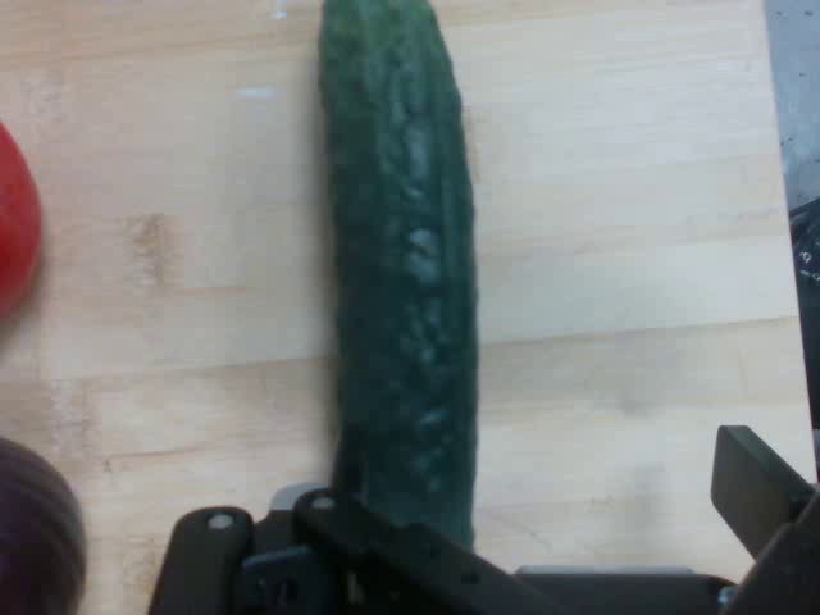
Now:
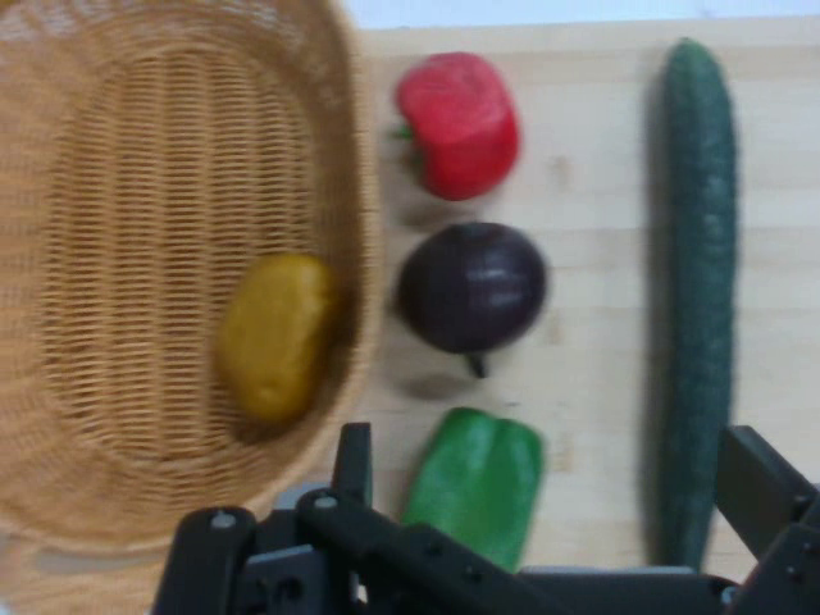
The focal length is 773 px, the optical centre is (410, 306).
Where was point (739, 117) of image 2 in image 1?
[483, 108]
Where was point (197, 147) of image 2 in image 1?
out of view
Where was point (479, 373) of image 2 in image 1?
out of view
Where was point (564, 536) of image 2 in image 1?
out of view
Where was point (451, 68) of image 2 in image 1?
out of view
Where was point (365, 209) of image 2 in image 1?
out of view
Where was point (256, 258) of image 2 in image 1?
out of view
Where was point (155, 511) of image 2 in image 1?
out of view
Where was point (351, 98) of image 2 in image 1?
out of view
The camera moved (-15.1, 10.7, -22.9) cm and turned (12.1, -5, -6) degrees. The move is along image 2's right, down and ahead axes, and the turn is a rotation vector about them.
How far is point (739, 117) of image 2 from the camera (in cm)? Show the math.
Match in image 1: (483, 108)
Lens distortion: small
With the camera's turn undone = (483, 108) rotated by (-12.1, 5, 6) degrees = (560, 286)
Disparity in x = 560 - 739 = -179 px
Pixels from centre = 560 - 410 = 150 px
Depth = (focal length × move right - pixels from centre × move ahead) / disparity = (773 × (-15.1) - 150 × (-22.9)) / (-179) = (-11672.3 - (-3435)) / (-179) = -8237.3 / (-179) = 46.0 cm
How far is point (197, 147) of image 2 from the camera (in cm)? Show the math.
Match in image 1: out of view, so can't triangulate
Estimated depth ≈ 48.7 cm
